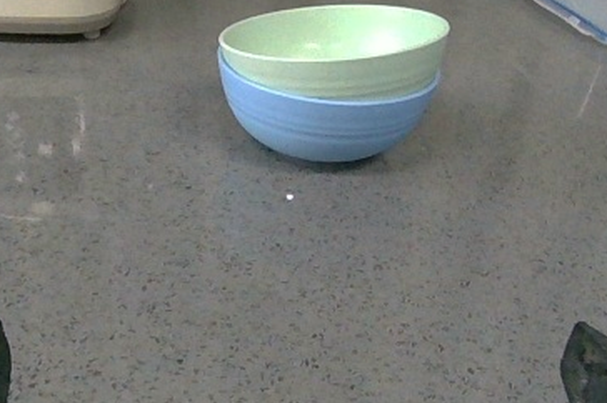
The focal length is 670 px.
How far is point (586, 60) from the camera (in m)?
0.603
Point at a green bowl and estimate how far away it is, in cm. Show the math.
Position in the image: (336, 67)
Edges: (224, 52), (442, 52)
Size in pixels = 442 - 224 = 218 px
True size ~ 12.1 cm
Distance = focal length * true size / size in pixels = 670 * 12.1 / 218 = 37.2 cm
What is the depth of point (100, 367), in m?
0.266
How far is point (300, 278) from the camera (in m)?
0.318
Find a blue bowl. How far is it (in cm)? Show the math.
Position in the image: (309, 129)
Edges: (229, 104), (417, 121)
Size in pixels = sqrt((417 - 229)**2 + (121 - 104)**2) = 189 px
True size ~ 10.9 cm
Distance = focal length * true size / size in pixels = 670 * 10.9 / 189 = 38.6 cm
